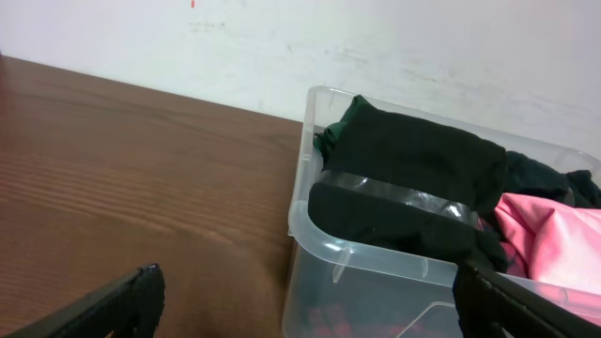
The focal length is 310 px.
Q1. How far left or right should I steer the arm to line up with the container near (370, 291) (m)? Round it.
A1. 0.04 right

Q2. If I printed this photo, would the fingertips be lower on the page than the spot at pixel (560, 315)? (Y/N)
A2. N

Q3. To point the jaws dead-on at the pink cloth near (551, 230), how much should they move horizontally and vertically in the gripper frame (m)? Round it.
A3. 0.19 right; 0.07 down

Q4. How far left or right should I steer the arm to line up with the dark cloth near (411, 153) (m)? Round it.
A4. 0.08 right

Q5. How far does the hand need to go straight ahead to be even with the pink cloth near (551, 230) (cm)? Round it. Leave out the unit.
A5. 11

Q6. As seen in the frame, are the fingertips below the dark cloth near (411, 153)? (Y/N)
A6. Y

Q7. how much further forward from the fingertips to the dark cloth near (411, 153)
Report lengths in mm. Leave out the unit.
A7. 143

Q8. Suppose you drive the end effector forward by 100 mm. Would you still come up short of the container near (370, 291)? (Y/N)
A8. N

